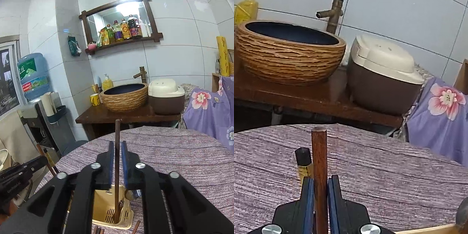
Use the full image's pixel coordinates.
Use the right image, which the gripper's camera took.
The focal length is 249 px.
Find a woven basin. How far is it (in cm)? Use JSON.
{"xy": [290, 55], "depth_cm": 68.0}
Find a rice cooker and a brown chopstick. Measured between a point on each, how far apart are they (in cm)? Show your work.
Rice cooker: at (381, 75), depth ≈ 66.1 cm
Brown chopstick: at (319, 156), depth ≈ 10.9 cm
Difference in the image plane ≈ 21.6 cm
Depth difference = 66.1 − 10.9 = 55.2 cm
Distance = √(difference in the image plane² + depth difference²) = √(21.6² + 55.2²) = 59.3 cm
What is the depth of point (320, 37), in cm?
92.9
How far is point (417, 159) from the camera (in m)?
0.545
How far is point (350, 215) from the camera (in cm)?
8.9
